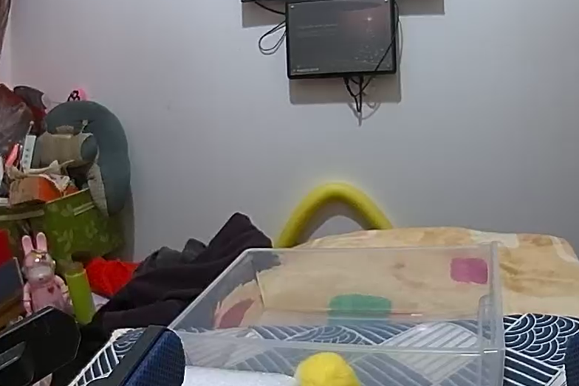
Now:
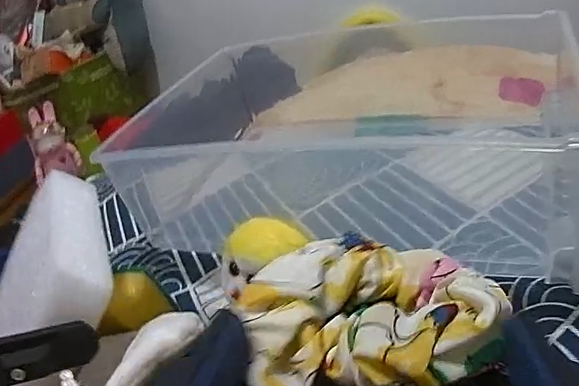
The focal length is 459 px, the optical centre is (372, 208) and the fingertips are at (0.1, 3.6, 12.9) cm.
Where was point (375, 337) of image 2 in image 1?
out of view
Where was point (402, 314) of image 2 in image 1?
out of view
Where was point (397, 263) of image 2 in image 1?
out of view
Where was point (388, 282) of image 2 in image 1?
out of view
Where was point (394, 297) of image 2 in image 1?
out of view
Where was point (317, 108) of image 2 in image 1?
[297, 285]
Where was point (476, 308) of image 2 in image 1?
out of view
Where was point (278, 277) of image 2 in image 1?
out of view
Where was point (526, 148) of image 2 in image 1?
[458, 354]
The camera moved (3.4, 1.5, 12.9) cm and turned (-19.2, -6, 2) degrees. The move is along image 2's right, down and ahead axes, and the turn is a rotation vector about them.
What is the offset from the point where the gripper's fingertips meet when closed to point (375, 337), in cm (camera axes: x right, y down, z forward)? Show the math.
Match in image 1: out of view, so can't triangulate
Depth ≈ 10.7 cm
Right of the camera = (x - centre x) · depth / focal length = (375 - 372) · 10.7 / 459 = 0.1 cm
Down from the camera = (y - centre y) · depth / focal length = (337 - 208) · 10.7 / 459 = 3.0 cm
Offset = (right, down, depth) - fingertips = (0.1, 3.0, 10.7) - (0.1, 3.6, 12.9) = (0.0, -0.6, -2.2) cm
Between the fingers? maybe
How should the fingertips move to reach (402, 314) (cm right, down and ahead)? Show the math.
Match in image 1: out of view, so can't triangulate
Depth ≈ 11.5 cm
Right of the camera = (x - centre x) · depth / focal length = (402 - 372) · 11.5 / 459 = 0.8 cm
Down from the camera = (y - centre y) · depth / focal length = (314 - 208) · 11.5 / 459 = 2.7 cm
Offset = (right, down, depth) - fingertips = (0.8, 2.7, 11.5) - (0.1, 3.6, 12.9) = (0.7, -0.9, -1.4) cm
Between the fingers? maybe
